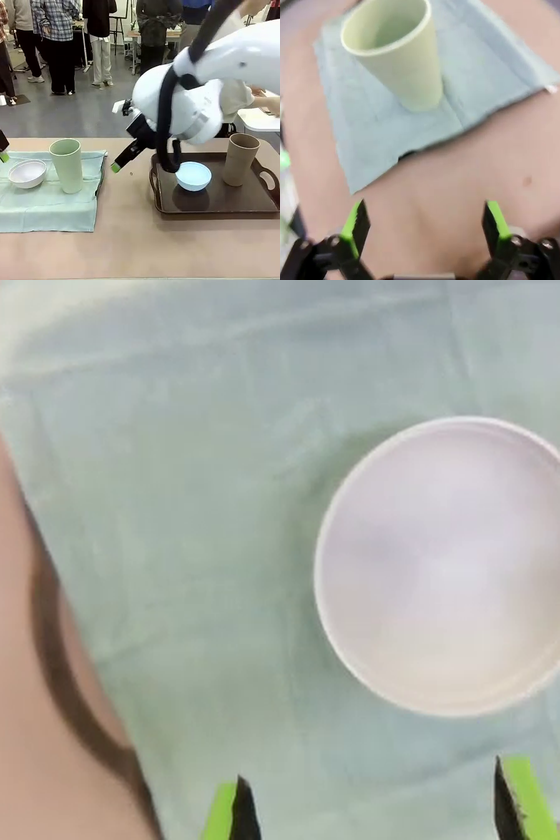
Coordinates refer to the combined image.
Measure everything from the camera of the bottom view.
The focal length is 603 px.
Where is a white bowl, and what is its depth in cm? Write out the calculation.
Pixel: (457, 564)
Endpoints: (459, 417), (459, 716)
Apparent size = 716 - 417 = 299 px
True size ≈ 12.9 cm
Distance = focal length × true size / apparent size = 603 × 12.9 / 299 = 26.0 cm
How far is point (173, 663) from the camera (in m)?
0.258
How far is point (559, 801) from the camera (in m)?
0.313
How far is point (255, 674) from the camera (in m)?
0.263
